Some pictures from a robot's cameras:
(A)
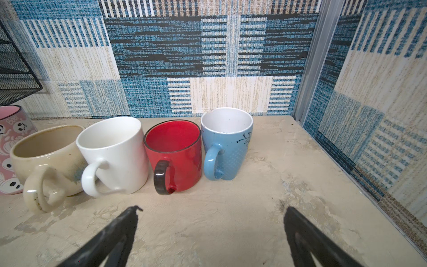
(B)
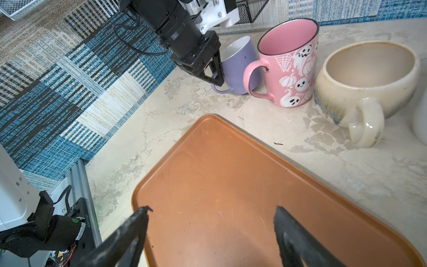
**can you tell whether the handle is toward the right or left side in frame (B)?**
right

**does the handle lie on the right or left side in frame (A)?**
left

